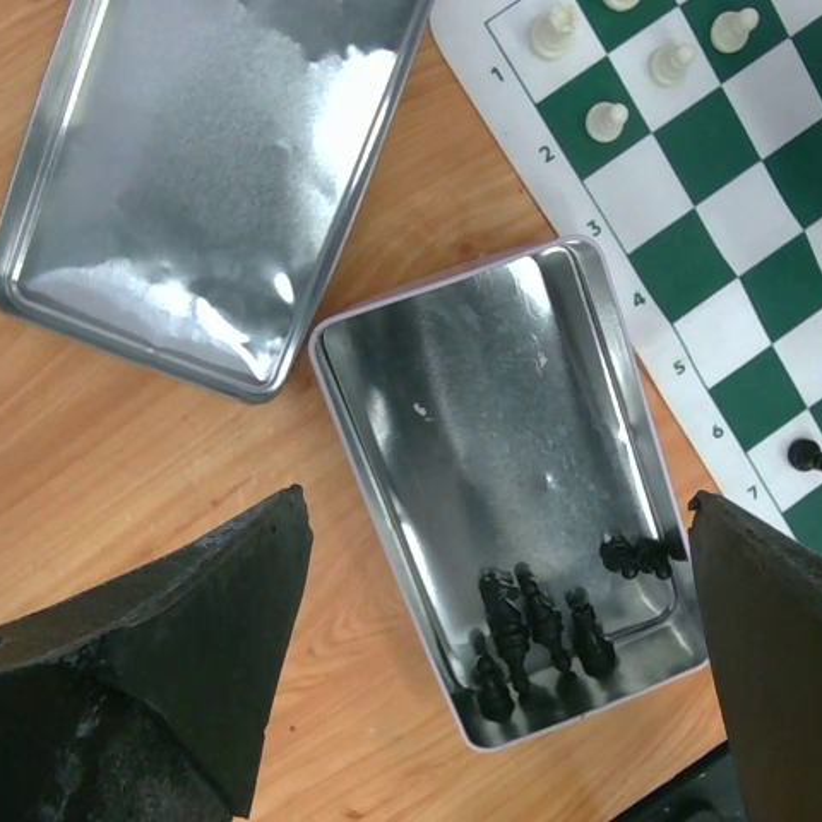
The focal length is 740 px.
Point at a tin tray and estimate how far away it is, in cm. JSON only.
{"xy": [208, 124], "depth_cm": 29.1}
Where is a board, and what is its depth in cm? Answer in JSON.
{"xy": [747, 206], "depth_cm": 33.0}
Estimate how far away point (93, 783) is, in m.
0.070
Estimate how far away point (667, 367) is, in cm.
33.7
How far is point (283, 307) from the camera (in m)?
0.306
